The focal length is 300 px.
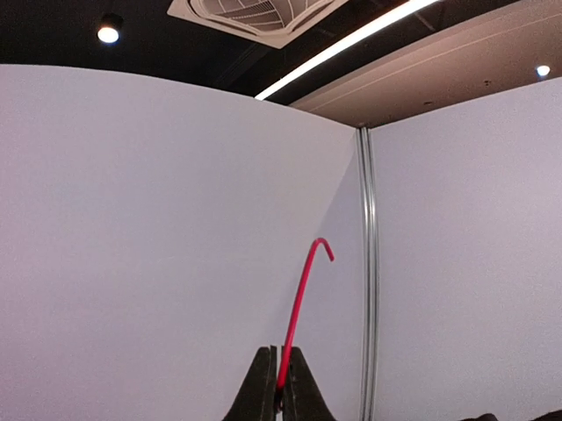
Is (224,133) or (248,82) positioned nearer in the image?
(224,133)

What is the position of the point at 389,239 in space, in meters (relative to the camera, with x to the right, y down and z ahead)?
(0.299, 0.087, 0.766)

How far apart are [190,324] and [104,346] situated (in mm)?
165

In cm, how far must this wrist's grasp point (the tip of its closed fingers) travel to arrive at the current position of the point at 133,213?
45.0

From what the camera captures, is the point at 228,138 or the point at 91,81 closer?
the point at 91,81

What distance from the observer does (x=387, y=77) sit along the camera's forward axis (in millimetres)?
2518

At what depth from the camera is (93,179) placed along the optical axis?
0.431 metres

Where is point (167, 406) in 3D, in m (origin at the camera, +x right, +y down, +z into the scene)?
(-0.209, 0.377, 0.451)

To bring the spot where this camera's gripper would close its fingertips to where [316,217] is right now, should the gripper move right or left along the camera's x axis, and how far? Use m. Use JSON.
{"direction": "right", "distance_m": 0.090}

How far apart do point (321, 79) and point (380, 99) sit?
2.229 feet

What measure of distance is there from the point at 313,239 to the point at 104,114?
51.3 centimetres

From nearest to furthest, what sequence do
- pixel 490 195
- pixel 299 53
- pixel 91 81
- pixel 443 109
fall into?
pixel 91 81 < pixel 490 195 < pixel 443 109 < pixel 299 53

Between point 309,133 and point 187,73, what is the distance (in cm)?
303.8

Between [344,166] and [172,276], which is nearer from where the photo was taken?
[172,276]

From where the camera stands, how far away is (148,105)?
48.9 cm

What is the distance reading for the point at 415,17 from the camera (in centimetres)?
182.4

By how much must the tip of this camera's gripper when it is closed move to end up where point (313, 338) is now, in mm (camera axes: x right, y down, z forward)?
(85, 266, 574)

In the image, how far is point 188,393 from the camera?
0.479m

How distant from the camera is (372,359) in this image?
29.91 inches

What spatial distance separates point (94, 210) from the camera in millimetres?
429

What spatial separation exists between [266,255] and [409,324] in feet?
1.409

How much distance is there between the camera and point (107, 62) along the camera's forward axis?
2.589 metres

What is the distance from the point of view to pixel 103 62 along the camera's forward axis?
2.566 meters

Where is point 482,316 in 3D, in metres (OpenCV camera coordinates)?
(0.458, 0.246, 0.534)

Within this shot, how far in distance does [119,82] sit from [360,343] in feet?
2.816

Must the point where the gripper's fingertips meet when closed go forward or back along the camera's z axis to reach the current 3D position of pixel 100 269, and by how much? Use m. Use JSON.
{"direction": "forward", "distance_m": 0.333}

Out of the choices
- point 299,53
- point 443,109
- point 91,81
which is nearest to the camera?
point 91,81
